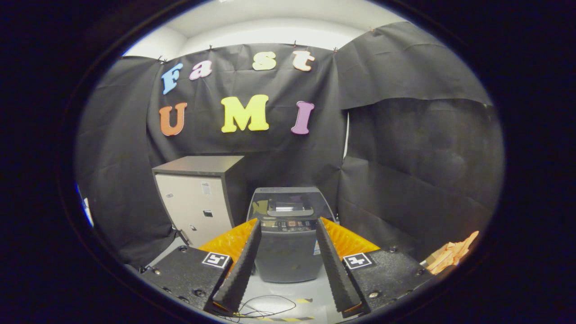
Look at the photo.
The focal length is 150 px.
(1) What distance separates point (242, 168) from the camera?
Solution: Close to 763mm.
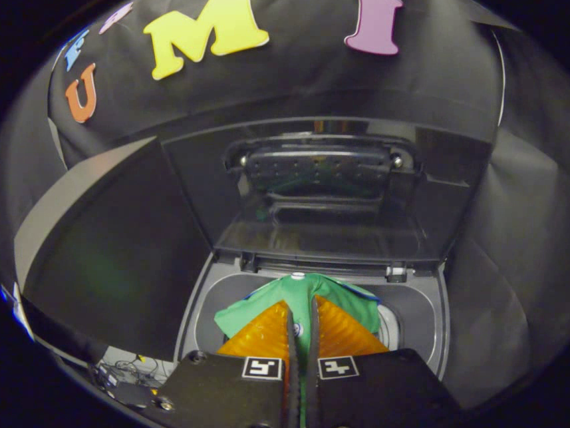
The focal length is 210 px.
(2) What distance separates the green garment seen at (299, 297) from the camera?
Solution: Close to 134mm.
